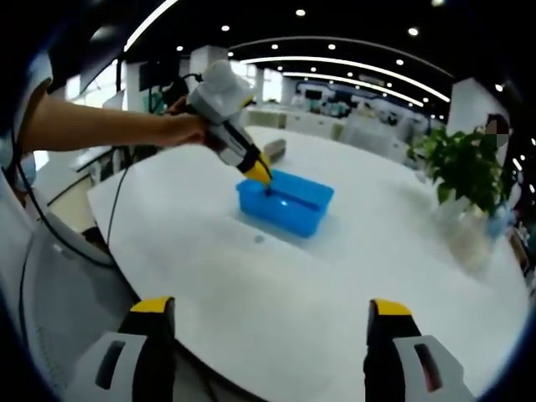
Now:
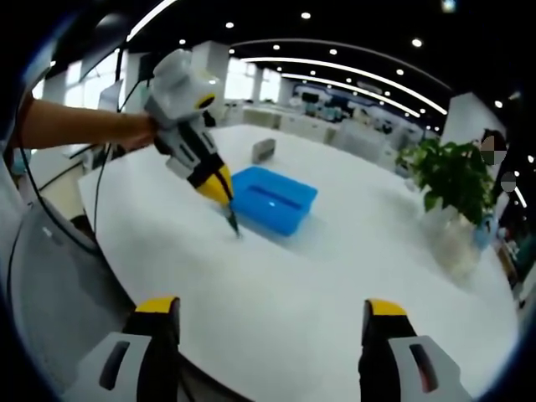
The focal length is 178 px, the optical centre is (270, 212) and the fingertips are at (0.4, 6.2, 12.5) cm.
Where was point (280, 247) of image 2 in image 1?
[297, 248]
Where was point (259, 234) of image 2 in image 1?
[276, 236]
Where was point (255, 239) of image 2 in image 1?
[272, 242]
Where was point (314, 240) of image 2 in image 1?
[333, 240]
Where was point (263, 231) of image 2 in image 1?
[281, 233]
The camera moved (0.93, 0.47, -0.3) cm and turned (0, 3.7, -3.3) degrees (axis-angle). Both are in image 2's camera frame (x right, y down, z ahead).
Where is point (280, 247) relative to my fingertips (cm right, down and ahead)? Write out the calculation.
Same point in image 1: (297, 248)
Lens distortion: small
Without the rotation = (297, 248) rotated by (0, -3.7, 3.3) degrees = (283, 249)
Shift in x = 283 − 280 = 3 px, too small to triangulate
Depth ≈ 29.0 cm
Right of the camera = (x − centre x) × depth ÷ focal length = (280 − 270) × 29.0 ÷ 178 = 1.6 cm
Down from the camera = (y − centre y) × depth ÷ focal length = (247 − 212) × 29.0 ÷ 178 = 5.7 cm
From the fingertips = (right, down, depth) − fingertips = (1.6, 5.7, 29.0) − (0.4, 6.2, 12.5) = (1.2, -0.5, 16.5) cm
Between the fingers? no
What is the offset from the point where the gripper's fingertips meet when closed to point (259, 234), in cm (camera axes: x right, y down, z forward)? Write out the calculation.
Same point in image 1: (276, 236)
Lens distortion: small
Without the rotation = (276, 236) rotated by (0, -3.7, 3.3) degrees = (263, 236)
Shift in x = 263 − 259 = 4 px, too small to triangulate
Depth ≈ 30.8 cm
Right of the camera = (x − centre x) × depth ÷ focal length = (259 − 270) × 30.8 ÷ 178 = -1.9 cm
Down from the camera = (y − centre y) × depth ÷ focal length = (234 − 212) × 30.8 ÷ 178 = 3.8 cm
From the fingertips = (right, down, depth) − fingertips = (-1.9, 3.8, 30.8) − (0.4, 6.2, 12.5) = (-2.3, -2.4, 18.3) cm
Between the fingers? no
